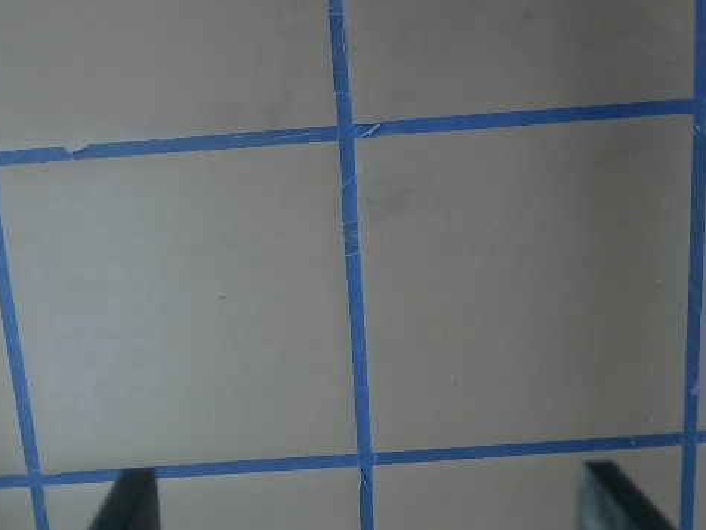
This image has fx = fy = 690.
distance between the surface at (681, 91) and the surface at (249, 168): 12in
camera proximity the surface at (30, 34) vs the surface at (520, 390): the surface at (30, 34)
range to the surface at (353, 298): 19in
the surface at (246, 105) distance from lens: 18in
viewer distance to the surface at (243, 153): 18in
